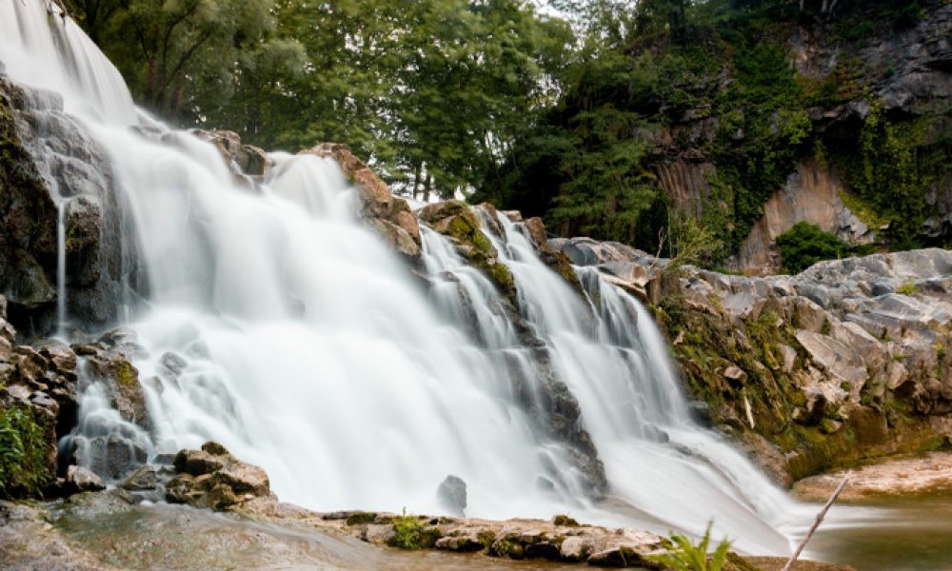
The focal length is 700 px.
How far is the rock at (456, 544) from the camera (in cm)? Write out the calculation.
Endpoints: (435, 545), (482, 545)
Physical size: about 34.6 cm
Apparent size = 482 - 435 = 47 px
Depth = focal length * physical size / apparent size = 700 * 34.6 / 47 = 515.3 cm
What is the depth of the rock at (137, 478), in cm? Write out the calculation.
Endpoints: (120, 484), (157, 484)
Physical size: about 31.7 cm
Apparent size = 157 - 120 = 37 px
Depth = focal length * physical size / apparent size = 700 * 31.7 / 37 = 599.7 cm
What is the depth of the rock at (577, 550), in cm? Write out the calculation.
Endpoints: (559, 547), (592, 547)
Physical size: about 22.5 cm
Apparent size = 592 - 559 = 33 px
Depth = focal length * physical size / apparent size = 700 * 22.5 / 33 = 477.3 cm
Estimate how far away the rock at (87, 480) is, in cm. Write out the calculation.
Endpoints: (65, 474), (106, 486)
Physical size: about 34.0 cm
Apparent size = sqrt((106 - 65)^2 + (486 - 474)^2) = 43 px
Depth = focal length * physical size / apparent size = 700 * 34.0 / 43 = 553.5 cm
